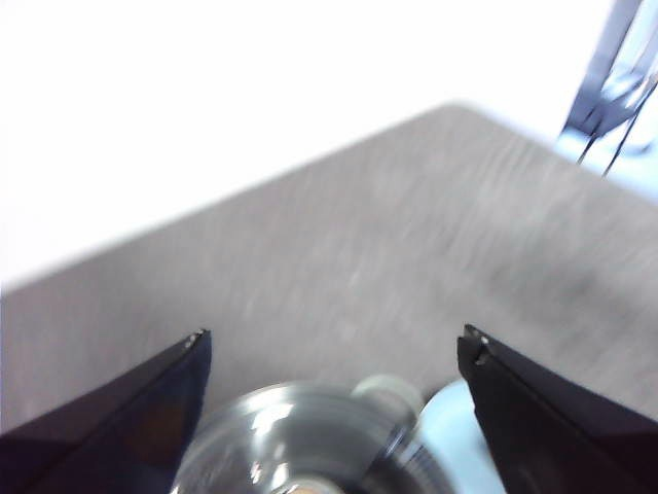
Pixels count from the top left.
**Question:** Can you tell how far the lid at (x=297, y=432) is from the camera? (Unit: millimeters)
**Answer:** 397

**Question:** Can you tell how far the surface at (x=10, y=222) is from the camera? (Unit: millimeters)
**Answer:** 605

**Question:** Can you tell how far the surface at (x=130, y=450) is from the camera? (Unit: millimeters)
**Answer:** 88

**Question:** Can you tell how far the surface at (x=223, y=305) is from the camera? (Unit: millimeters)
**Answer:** 627

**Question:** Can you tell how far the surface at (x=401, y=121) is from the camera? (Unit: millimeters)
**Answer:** 987

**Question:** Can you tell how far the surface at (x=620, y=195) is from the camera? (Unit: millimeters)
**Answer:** 837

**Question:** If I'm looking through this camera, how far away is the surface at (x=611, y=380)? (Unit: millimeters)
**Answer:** 573

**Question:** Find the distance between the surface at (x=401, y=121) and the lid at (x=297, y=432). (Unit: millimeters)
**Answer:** 746

